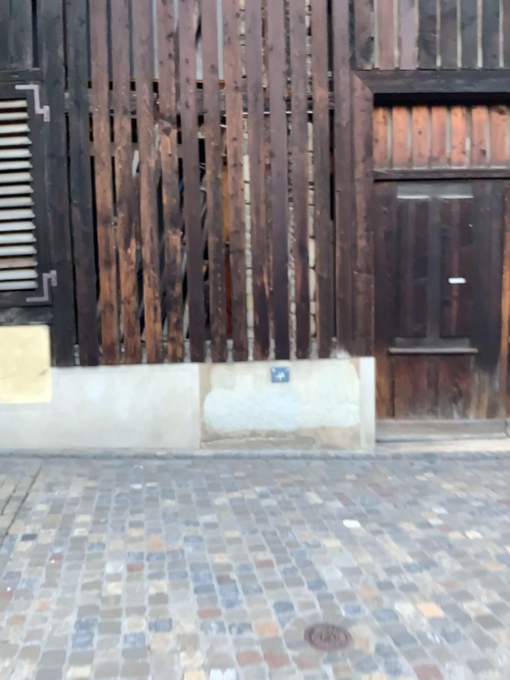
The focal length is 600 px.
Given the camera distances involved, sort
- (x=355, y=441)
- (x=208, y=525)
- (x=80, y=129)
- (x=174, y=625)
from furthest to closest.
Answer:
(x=355, y=441) > (x=80, y=129) > (x=208, y=525) > (x=174, y=625)

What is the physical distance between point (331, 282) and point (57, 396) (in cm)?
236

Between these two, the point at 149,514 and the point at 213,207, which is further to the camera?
the point at 213,207

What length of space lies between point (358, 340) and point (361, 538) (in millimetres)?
1983

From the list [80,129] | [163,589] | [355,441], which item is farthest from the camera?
[355,441]

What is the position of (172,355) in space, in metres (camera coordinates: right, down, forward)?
(-0.67, 0.12, 4.83)

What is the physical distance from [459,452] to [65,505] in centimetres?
309

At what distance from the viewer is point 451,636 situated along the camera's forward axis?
2.35 m

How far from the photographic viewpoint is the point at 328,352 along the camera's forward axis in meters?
4.90

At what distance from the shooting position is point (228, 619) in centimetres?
246

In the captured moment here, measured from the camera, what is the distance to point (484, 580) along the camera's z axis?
9.13ft

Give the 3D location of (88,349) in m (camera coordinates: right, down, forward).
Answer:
(-1.32, 0.07, 4.75)

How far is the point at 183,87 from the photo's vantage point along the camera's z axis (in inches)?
183

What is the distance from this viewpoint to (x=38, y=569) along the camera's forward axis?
2.87 meters

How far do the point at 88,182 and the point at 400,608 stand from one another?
3.69 metres

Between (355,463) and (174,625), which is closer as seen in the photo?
(174,625)

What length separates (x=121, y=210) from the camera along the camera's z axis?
4693mm

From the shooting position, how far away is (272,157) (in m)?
4.78

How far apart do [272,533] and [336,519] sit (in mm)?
434

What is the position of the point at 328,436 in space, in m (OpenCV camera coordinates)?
(0.61, 0.80, 4.98)

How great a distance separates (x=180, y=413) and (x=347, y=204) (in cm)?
215

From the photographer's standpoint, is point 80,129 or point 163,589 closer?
point 163,589

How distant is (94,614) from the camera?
2498mm
